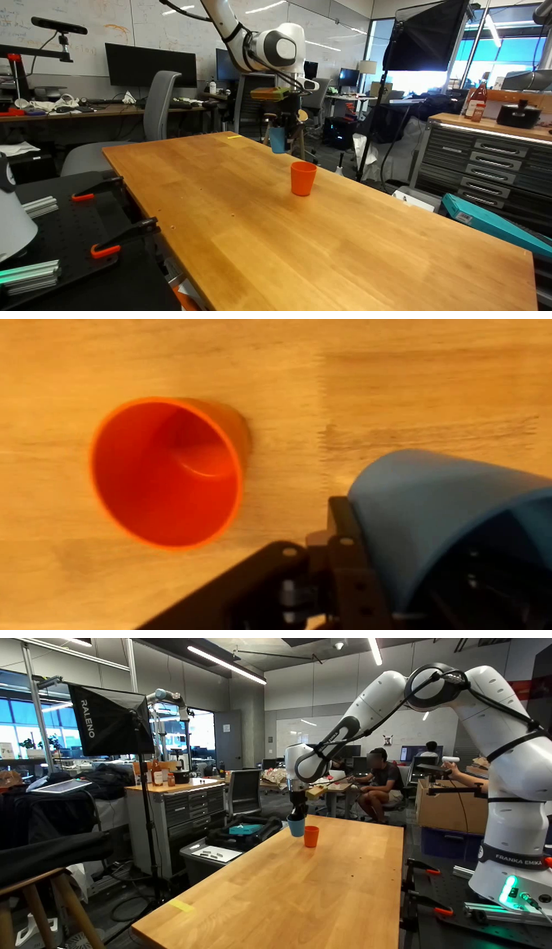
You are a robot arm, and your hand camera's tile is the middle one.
**The blue cup at column 420, row 495: more than 0.2 metres from the lens or not?**
Nope

**I'm trying to figure out if the spot at column 146, row 321 or the spot at column 175, row 624 is closer to the camera. Which?**
the spot at column 175, row 624

**Judging from the image, how far is the spot at column 175, row 624 from the blue cup at column 420, row 495?**
About 0.080 metres apart.

**depth from camera for the spot at column 268, row 343**
The spot at column 268, row 343 sits about 0.257 metres away.

**Does the camera see the spot at column 102, row 477 from a shorter distance than the spot at column 162, row 488?**
Yep

**If I'm looking through this camera, how far away is the spot at column 7, row 348?**
It's about 0.279 metres away.

**The spot at column 220, row 400 is how far from the camera?**
0.272 metres, roughly.

